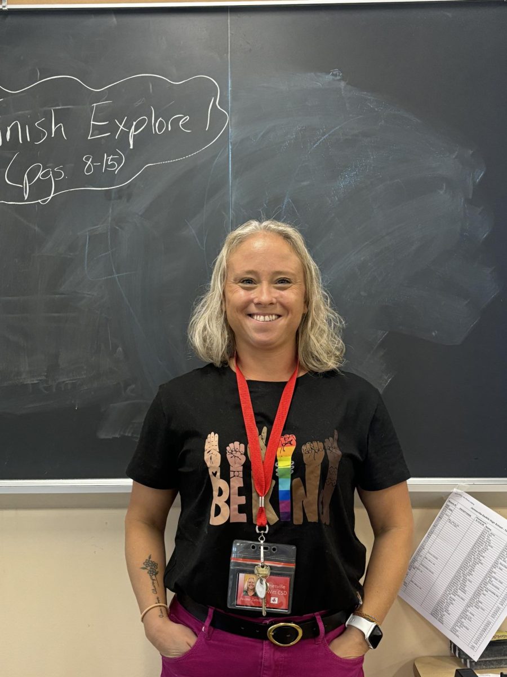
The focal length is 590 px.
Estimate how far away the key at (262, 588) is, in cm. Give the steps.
Edges: (262, 561), (262, 615)
Real size ≈ 12.1 cm
Size in pixels = 615 − 561 = 54 px
Distance = focal length × real size / size in pixels = 590 × 12.1 / 54 = 132.2 cm
